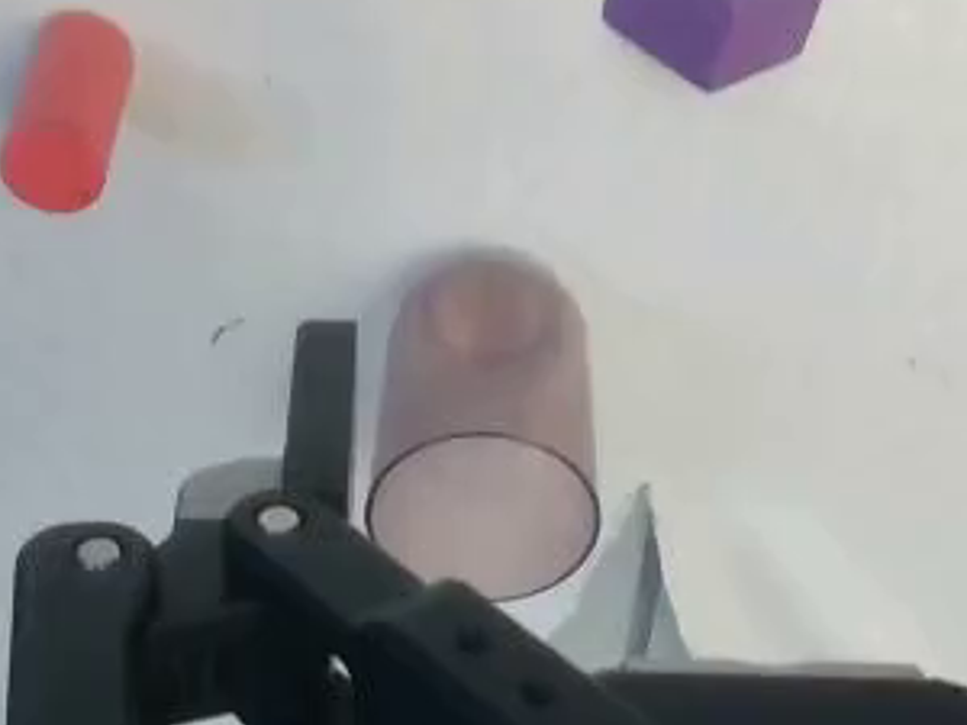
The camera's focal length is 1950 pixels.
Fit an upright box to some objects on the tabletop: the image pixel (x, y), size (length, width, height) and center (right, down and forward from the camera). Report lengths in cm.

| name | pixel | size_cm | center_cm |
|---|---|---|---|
| red cylinder | [56, 149] | [2.8, 2.4, 6.2] | [-11.4, -7.1, 55.9] |

